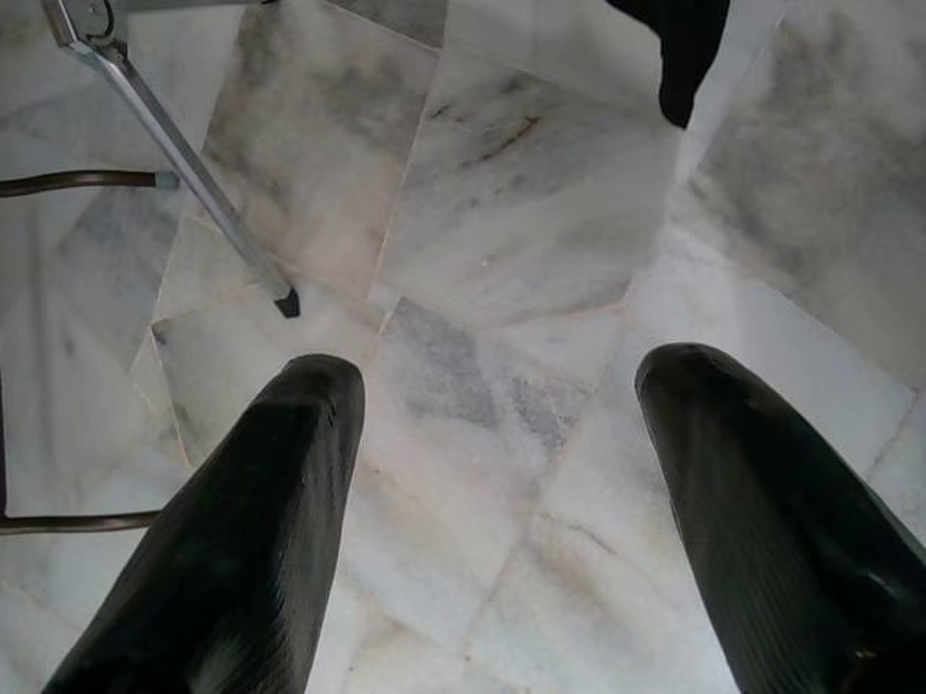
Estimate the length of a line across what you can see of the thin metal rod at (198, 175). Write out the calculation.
Physical span ≈ 32.3 cm
Edges: (103, 55), (292, 294)
Apparent span = sqrt((292 - 103)^2 + (294 - 55)^2) = 305 px
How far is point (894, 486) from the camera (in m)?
0.61
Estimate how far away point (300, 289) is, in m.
0.78
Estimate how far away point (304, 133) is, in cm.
78.8
